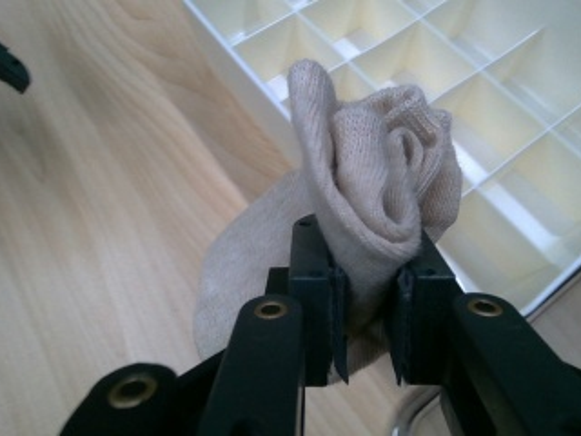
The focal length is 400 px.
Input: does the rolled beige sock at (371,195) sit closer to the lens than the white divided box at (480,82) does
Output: Yes.
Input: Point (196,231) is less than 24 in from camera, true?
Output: Yes.
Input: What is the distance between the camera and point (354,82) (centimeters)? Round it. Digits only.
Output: 26
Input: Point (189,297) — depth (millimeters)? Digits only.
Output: 253
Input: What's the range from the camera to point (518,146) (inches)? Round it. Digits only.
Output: 10
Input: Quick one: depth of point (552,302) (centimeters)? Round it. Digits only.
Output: 23
